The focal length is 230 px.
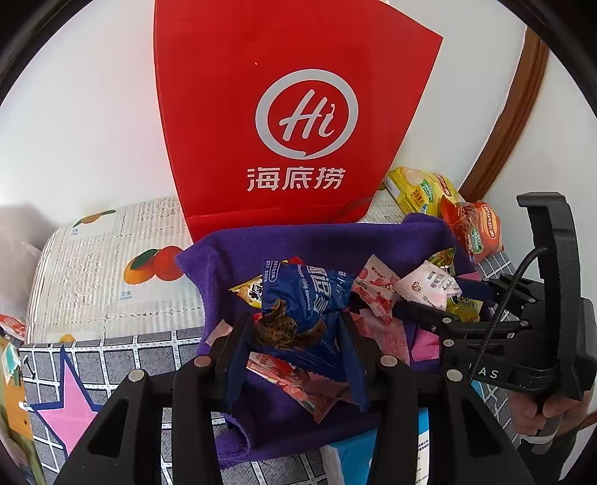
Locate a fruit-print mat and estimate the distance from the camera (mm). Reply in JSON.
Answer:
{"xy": [112, 269], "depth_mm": 215}

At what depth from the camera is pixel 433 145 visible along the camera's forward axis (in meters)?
0.369

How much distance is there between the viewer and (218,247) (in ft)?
0.705

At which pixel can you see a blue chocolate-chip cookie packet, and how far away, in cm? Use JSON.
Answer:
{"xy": [310, 302], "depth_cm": 11.2}

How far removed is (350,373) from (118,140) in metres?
0.336

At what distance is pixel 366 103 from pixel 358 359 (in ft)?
0.609

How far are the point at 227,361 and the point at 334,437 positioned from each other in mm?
121

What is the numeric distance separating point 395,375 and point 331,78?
0.182 m

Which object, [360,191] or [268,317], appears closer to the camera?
[268,317]

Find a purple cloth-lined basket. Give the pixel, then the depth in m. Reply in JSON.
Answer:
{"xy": [299, 243], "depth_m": 0.248}

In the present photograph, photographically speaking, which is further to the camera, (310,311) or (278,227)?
(278,227)

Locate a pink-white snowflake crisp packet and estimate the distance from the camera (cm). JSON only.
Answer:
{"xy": [429, 287], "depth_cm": 17.1}

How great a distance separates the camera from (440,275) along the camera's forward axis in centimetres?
17.7

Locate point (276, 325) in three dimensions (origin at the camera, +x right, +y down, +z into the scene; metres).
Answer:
(-0.009, 0.033, 0.111)

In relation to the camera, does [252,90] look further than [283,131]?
No

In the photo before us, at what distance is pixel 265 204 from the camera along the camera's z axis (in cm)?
22.9

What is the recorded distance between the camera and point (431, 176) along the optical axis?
344 mm

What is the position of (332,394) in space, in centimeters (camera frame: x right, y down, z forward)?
(3.0, 10.8, 15.8)

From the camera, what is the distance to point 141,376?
61 mm

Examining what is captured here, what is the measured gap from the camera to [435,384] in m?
0.063

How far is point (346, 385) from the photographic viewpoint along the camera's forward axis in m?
0.157

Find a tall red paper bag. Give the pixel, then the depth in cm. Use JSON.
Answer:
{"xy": [291, 112], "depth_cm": 14.8}
